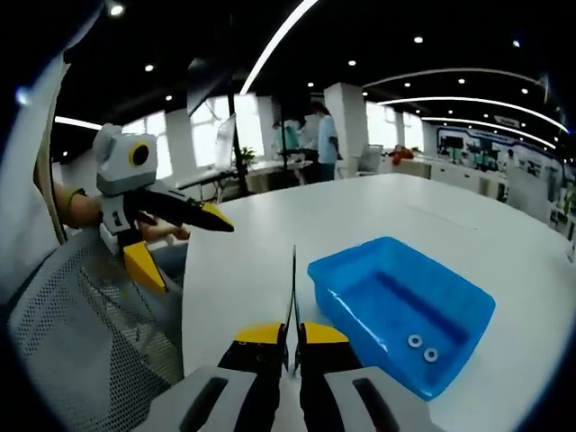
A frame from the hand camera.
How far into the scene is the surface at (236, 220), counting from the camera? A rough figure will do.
0.50 m
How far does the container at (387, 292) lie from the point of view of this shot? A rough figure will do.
0.20 m
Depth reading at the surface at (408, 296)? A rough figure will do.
0.18 m
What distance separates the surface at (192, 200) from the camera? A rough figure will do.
0.21 m
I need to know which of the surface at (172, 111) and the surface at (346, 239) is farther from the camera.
the surface at (172, 111)
